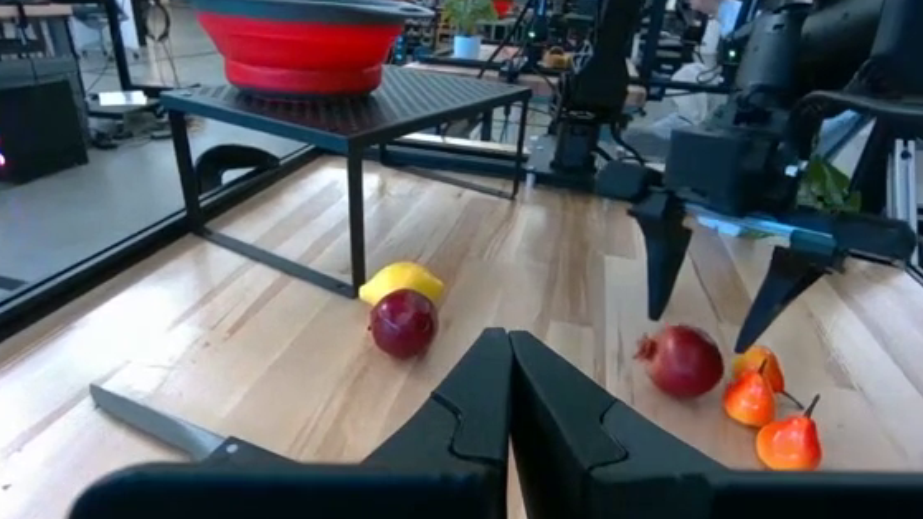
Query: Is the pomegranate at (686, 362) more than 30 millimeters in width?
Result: Yes.
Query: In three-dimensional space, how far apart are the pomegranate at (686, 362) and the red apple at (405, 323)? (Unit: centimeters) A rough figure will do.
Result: 19 centimeters.
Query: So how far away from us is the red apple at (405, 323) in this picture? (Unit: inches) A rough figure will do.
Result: 14 inches.
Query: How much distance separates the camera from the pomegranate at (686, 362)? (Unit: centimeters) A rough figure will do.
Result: 35 centimeters.
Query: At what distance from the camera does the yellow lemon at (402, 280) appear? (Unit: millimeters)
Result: 413 millimeters.
